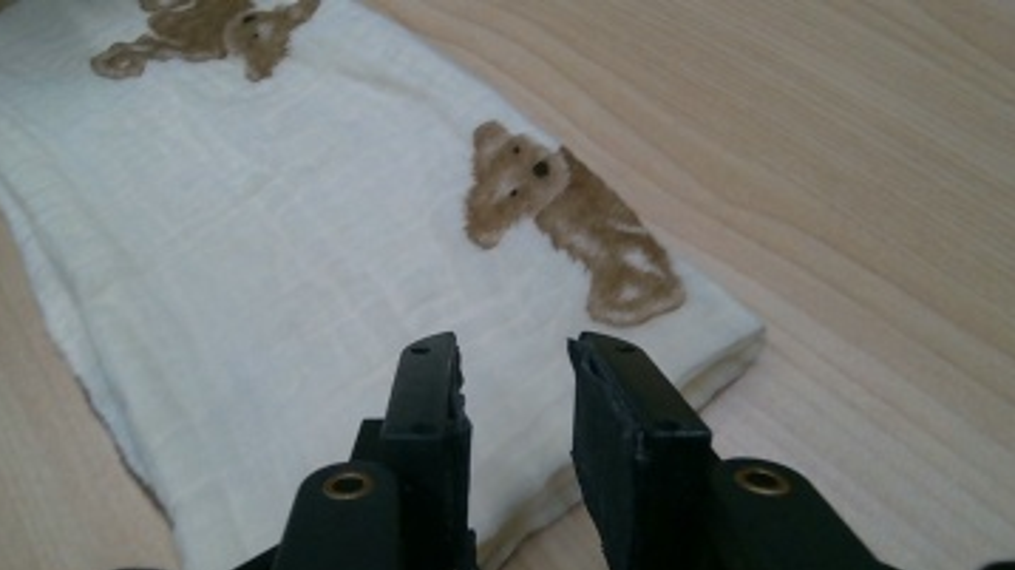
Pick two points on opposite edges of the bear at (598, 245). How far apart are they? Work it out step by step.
Actual size ≈ 7.5 cm
Opposite edges: (475, 167), (684, 299)
Size in the image = √((684 - 475)² + (299 - 167)²) = 247 px
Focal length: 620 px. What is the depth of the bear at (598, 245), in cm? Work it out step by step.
Depth = focal length · actual size / size in the image = 620 · 7.5 / 247 = 18.8 cm
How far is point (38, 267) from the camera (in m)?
0.19
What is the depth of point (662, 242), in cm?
17.2
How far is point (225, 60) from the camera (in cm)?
23.0
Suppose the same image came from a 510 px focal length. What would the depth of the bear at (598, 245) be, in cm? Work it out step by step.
Depth = focal length · actual size / size in the image = 510 · 7.5 / 247 = 15.5 cm
